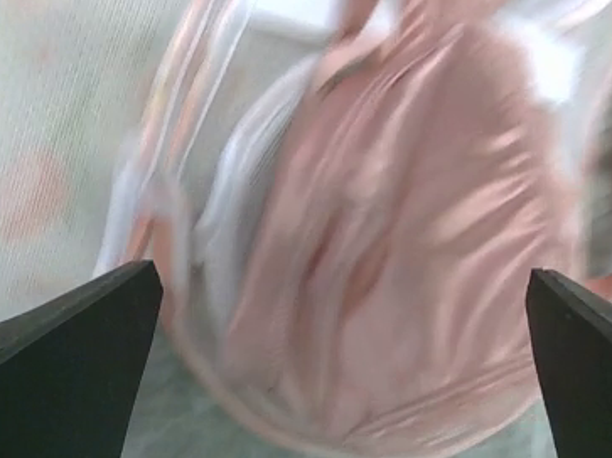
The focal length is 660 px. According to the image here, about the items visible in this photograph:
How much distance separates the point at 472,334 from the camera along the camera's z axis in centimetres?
25.1

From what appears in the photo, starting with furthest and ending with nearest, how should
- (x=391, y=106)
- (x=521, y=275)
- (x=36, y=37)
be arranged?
(x=521, y=275) → (x=391, y=106) → (x=36, y=37)

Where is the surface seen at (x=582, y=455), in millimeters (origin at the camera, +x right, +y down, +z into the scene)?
(48, 39, 111)

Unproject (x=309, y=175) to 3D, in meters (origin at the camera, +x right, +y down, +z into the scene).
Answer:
(0.001, -0.018, 0.228)

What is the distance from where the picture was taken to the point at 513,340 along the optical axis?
0.859ft

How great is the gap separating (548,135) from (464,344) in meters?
0.090

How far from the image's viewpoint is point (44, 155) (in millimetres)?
212

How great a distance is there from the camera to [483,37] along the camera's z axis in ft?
0.731

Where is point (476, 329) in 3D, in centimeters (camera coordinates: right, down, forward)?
(6.6, 3.9, 25.0)

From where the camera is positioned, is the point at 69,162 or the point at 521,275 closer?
the point at 69,162

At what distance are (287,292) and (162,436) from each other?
2.77 inches

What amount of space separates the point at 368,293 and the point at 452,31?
9.6cm

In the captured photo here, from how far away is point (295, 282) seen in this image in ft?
0.764

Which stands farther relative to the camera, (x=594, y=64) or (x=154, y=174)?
(x=594, y=64)

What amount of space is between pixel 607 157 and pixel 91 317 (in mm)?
257

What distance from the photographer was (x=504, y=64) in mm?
232

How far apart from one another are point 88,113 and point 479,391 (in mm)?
178

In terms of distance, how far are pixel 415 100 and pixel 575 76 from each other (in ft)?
0.271

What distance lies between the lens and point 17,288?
216 millimetres

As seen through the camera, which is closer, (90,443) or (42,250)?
(90,443)

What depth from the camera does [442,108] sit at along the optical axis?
22.5 centimetres

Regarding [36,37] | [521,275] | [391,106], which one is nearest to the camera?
[36,37]

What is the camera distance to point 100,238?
0.219m
